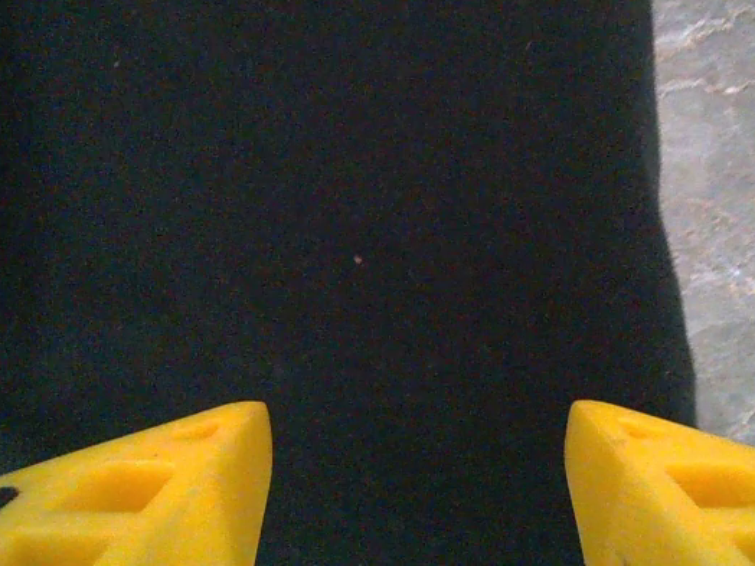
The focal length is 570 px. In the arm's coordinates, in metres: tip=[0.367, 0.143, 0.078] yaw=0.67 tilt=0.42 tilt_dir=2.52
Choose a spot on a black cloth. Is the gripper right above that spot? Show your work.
Black cloth: pixel (306, 149)
Where the gripper would land: (444, 339)
Gap right in the image ≈ -0.036 m
Gap up in the image ≈ 0.051 m
Image right, in the arm's axes = (cos(yaw), sin(yaw)) = (cos(0.67), sin(0.67)) = (0.784, 0.621)
Image up, in the arm's axes = (-sin(yaw), cos(yaw)) = (-0.621, 0.784)
Move = gap right × image right + gap up × image up = -0.036 × (0.784, 0.621) + 0.051 × (-0.621, 0.784) = (-0.060, 0.018) m
Target = tip + move = (0.367, 0.143) + (-0.060, 0.018) = (0.307, 0.161) m
Length of the move = √((-0.060)² + 0.018²) = 0.063 m
Lined up (within 0.02 m)? 0.063 ≥ 0.02, so no
